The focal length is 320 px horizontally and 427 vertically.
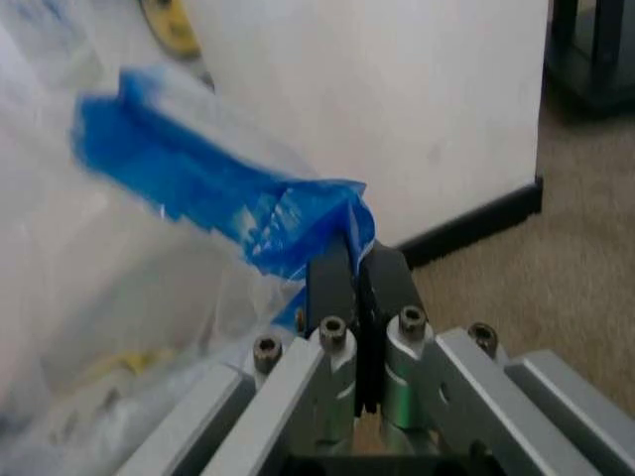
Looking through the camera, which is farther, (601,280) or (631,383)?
(601,280)

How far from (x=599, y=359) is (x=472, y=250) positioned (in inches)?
8.14

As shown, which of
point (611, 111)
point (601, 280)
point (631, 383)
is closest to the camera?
point (631, 383)

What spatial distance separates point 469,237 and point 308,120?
328mm

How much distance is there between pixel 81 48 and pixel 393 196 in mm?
431

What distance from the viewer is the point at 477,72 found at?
455 millimetres

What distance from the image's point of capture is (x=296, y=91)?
427mm

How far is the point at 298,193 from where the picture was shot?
136mm

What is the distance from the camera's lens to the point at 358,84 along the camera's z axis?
43.6cm

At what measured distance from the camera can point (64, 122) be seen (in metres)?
0.394

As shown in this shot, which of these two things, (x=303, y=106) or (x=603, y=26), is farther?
(x=603, y=26)

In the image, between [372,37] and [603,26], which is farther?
[603,26]

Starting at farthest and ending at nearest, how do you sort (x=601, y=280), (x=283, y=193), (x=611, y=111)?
(x=611, y=111), (x=601, y=280), (x=283, y=193)

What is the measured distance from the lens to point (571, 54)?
0.749 metres

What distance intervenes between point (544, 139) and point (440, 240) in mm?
348

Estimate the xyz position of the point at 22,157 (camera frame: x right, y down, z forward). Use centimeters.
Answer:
(-37.0, -8.1, 40.6)

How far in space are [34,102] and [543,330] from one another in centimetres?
69.2

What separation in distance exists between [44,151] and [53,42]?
4.51 inches

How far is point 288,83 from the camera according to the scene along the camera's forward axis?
0.422 metres

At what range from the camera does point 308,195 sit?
135mm

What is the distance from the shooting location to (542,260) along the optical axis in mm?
510

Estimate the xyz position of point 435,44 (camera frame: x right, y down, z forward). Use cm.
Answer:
(16.4, -20.0, 43.0)

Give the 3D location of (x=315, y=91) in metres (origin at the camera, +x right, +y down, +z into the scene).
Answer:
(0.003, -0.151, 0.431)
